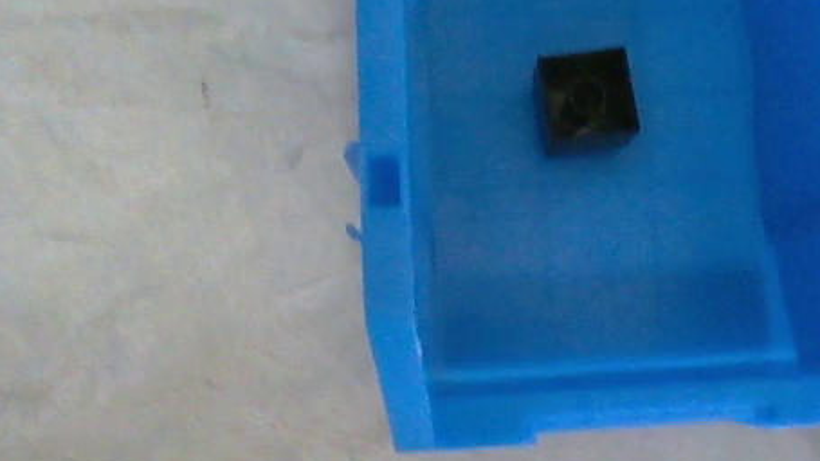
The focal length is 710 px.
The small black cube at column 586, row 99 is roughly 0.03 m across.
Seen from the camera, the small black cube at column 586, row 99 lies at a depth of 0.25 m.
